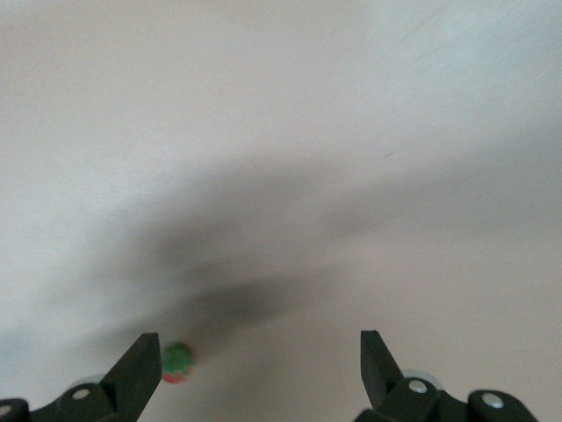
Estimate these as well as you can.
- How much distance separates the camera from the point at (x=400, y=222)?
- 0.267 meters
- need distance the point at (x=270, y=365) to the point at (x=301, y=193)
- 0.165 meters
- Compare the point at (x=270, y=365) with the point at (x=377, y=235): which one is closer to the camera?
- the point at (x=377, y=235)
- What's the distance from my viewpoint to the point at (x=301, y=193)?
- 0.271 meters
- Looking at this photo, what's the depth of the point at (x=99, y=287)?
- 0.317 meters
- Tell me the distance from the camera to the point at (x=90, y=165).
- 0.287 meters
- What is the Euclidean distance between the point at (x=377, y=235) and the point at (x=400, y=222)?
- 0.021 meters
